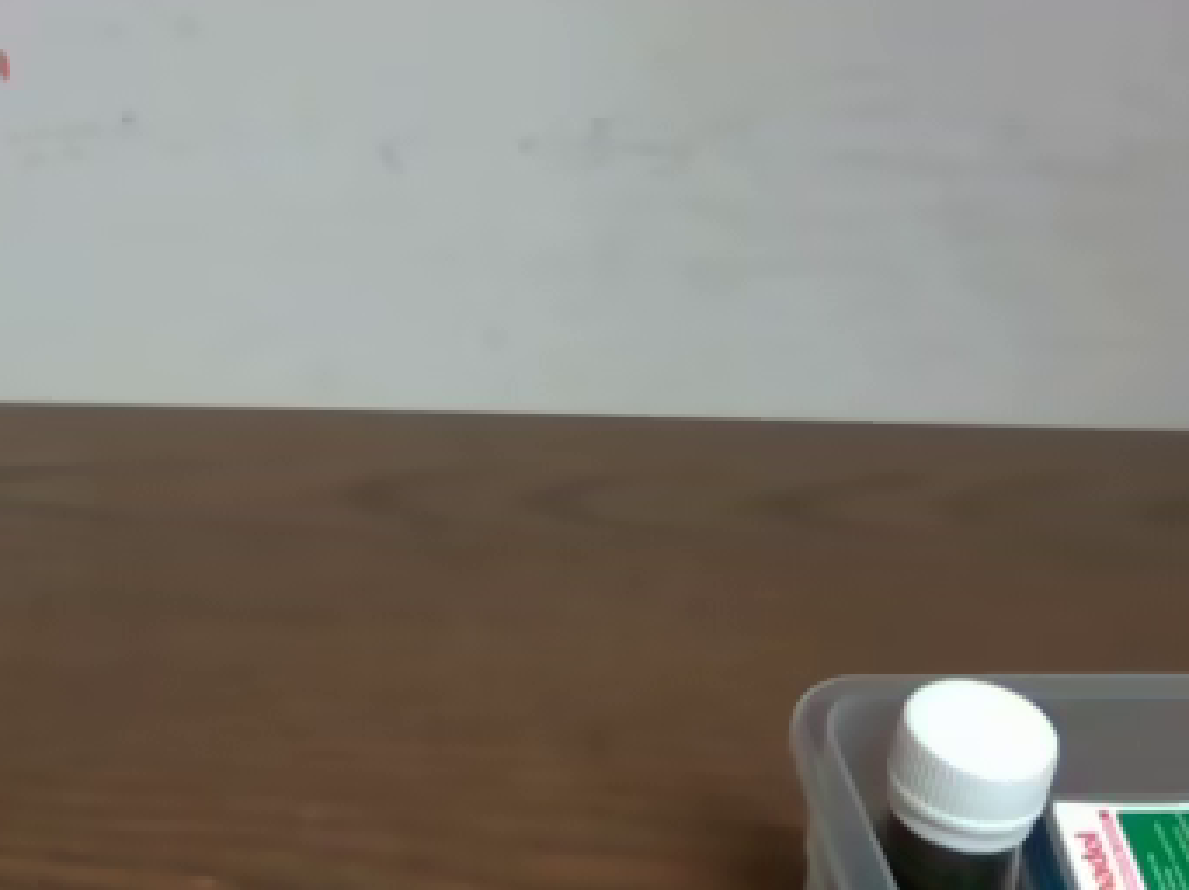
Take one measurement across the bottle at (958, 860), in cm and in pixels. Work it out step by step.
True size ≈ 2.6 cm
Opposite edges: (880, 841), (1015, 875)
Size in pixels = √((1015 − 880)² + (875 − 841)²) = 139 px
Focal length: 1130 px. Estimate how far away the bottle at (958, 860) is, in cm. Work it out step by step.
Depth = focal length × true size ÷ size in pixels = 1130 × 2.6 ÷ 139 = 21.1 cm
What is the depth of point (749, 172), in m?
0.552
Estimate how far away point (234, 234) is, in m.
0.560
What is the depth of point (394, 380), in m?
0.604
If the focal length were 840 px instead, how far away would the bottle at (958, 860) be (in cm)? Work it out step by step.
Depth = focal length × true size ÷ size in pixels = 840 × 2.6 ÷ 139 = 15.7 cm
